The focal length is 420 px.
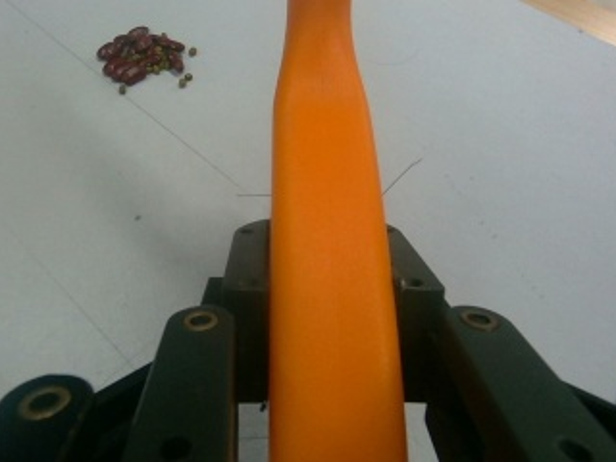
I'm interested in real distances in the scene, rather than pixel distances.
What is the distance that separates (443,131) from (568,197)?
7.7cm

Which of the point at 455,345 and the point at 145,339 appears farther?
the point at 145,339

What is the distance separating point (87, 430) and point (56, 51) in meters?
0.261

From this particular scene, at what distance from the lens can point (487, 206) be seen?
230 mm

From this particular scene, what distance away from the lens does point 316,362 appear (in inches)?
2.78

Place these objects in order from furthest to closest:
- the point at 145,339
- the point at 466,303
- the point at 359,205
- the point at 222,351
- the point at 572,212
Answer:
the point at 572,212
the point at 466,303
the point at 145,339
the point at 359,205
the point at 222,351

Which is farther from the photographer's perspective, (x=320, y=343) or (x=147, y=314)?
(x=147, y=314)

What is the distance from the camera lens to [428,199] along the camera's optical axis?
227 mm

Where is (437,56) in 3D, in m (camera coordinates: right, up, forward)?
(0.089, 0.120, 0.295)

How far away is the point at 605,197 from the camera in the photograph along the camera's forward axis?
24.7cm

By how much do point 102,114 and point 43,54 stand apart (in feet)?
0.209

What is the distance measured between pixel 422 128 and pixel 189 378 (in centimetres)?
23.0

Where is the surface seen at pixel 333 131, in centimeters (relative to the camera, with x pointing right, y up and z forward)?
(0.6, 2.2, 9.3)

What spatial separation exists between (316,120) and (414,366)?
0.055 metres

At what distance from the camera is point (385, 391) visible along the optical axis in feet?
0.228

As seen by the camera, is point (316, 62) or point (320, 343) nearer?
point (320, 343)

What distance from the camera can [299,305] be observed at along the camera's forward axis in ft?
0.248

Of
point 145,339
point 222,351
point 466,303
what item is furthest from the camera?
point 466,303

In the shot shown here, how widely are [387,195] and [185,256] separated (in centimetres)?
10.8

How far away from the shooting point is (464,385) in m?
0.064

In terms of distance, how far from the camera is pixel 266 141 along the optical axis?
0.754ft

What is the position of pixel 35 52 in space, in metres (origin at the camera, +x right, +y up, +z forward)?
(-0.163, 0.107, 0.238)

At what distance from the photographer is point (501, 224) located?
0.740 ft
